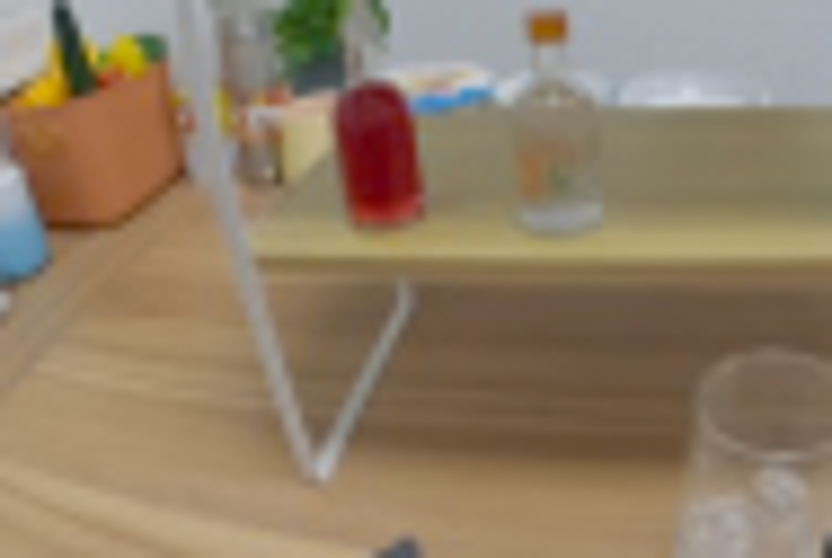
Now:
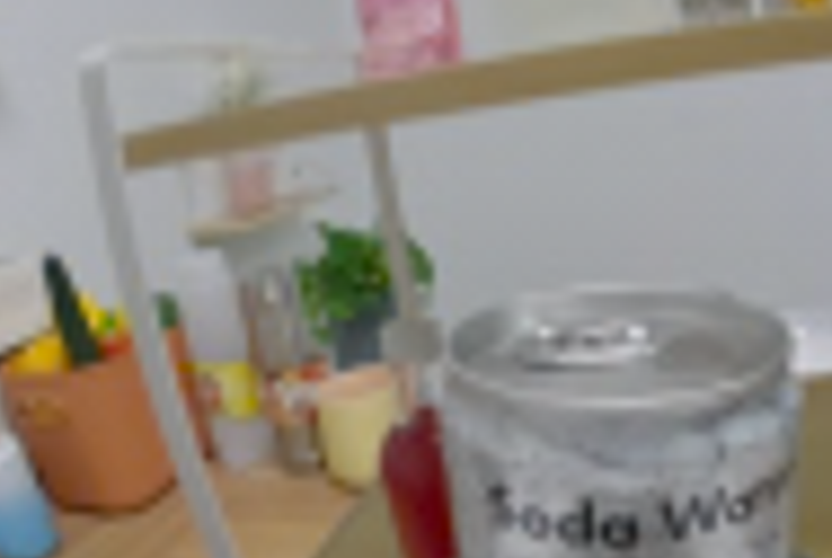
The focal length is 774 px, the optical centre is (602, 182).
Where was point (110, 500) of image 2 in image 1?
[95, 216]
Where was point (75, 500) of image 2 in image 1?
[64, 219]
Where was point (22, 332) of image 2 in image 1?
[21, 75]
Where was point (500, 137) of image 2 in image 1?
out of view
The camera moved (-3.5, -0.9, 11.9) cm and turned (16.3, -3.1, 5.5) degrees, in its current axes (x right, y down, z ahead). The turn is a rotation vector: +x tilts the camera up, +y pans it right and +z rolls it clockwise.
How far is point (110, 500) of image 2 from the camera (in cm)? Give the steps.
Same point in image 1: (95, 216)
Lens distortion: too large to triangulate
Estimated depth ~ 56.9 cm
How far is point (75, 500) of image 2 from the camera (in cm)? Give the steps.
Same point in image 1: (64, 219)
Lens distortion: too large to triangulate
Estimated depth ~ 57.3 cm
